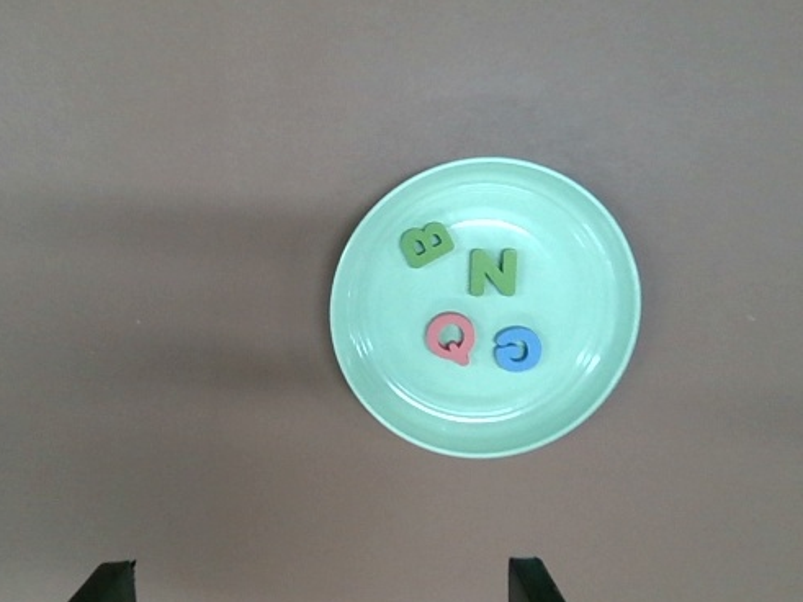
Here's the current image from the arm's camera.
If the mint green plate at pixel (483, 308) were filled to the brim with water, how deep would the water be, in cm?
2 cm

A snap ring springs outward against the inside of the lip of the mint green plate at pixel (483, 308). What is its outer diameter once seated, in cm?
19 cm

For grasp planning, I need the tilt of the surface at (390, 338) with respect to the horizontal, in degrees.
11°

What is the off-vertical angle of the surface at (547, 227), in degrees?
80°

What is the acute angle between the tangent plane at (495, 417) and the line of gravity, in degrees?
67°

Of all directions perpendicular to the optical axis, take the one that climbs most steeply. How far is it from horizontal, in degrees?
12°

